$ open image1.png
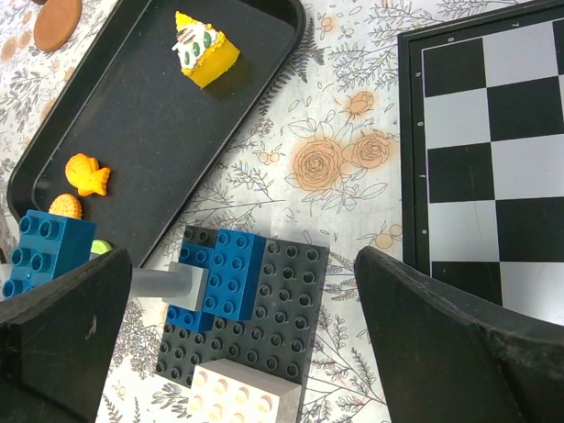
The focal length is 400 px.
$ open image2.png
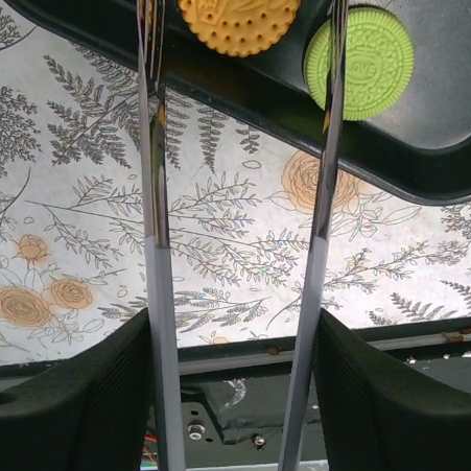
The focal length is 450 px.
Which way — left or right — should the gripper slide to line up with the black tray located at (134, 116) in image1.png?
Left.

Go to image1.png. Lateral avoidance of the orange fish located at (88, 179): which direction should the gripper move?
Right.

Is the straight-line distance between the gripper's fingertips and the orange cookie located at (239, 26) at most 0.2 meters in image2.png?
Yes.

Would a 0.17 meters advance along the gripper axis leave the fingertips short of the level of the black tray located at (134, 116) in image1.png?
Yes.

